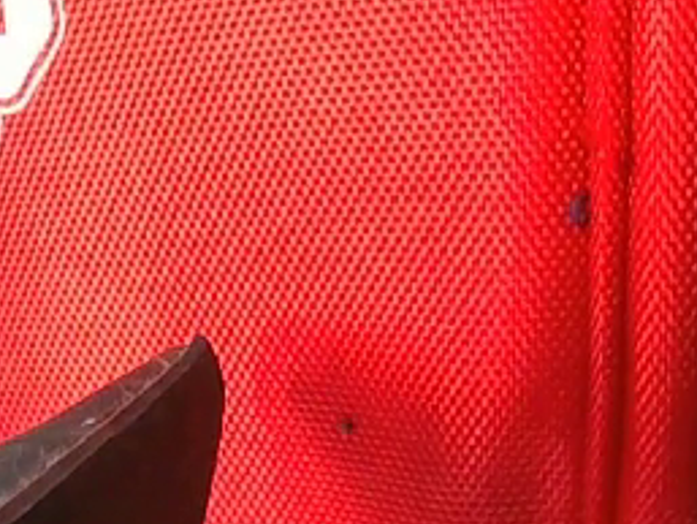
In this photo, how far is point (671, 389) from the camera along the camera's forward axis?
13.5 centimetres

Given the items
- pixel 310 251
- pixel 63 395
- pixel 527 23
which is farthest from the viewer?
pixel 63 395

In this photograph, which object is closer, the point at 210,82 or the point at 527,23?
the point at 527,23

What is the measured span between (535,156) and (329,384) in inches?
1.88

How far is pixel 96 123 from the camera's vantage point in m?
0.172

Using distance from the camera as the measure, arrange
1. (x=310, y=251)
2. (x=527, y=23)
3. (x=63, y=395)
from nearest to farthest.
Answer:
(x=527, y=23) → (x=310, y=251) → (x=63, y=395)

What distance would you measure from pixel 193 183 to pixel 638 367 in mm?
71

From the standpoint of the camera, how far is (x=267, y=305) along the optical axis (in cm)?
16.1

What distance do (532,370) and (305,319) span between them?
3.6 centimetres

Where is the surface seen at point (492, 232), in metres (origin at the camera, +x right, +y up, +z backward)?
(0.019, 0.004, -0.138)

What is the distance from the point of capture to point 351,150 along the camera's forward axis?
0.148 meters

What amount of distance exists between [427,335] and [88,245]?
0.062 meters

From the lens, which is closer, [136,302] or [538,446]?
[538,446]

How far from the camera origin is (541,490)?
14.5 cm

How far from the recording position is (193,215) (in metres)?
0.165

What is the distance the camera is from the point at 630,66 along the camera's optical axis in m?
0.130

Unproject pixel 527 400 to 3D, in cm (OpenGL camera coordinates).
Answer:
(2.4, -1.8, -14.1)

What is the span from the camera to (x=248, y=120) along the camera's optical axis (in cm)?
15.6

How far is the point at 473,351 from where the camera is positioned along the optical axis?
14.3 cm

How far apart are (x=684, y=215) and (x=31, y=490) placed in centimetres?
8.2

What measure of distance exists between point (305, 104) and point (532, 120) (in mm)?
34

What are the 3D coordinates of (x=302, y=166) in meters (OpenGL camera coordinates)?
(-0.006, 0.013, -0.152)
